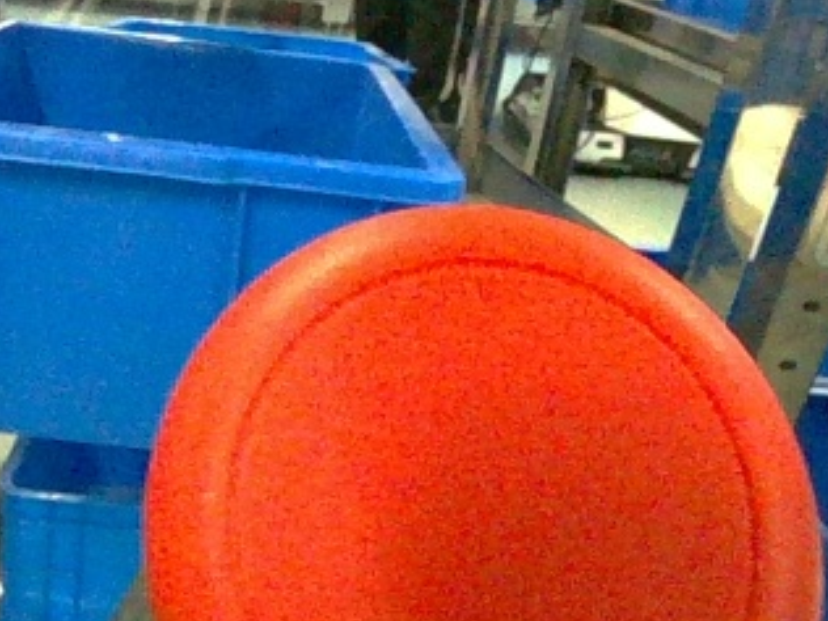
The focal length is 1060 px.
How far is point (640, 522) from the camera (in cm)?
6.3
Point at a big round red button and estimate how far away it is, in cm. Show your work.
Pixel: (483, 541)
Opposite edges: (145, 529), (818, 529)
Size in pixels = 818 - 145 = 673 px
Actual size ≈ 4.2 cm
Distance from the camera = focal length * actual size / size in pixels = 1060 * 4.2 / 673 = 6.6 cm
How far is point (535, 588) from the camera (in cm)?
6.3
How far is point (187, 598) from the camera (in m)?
0.063
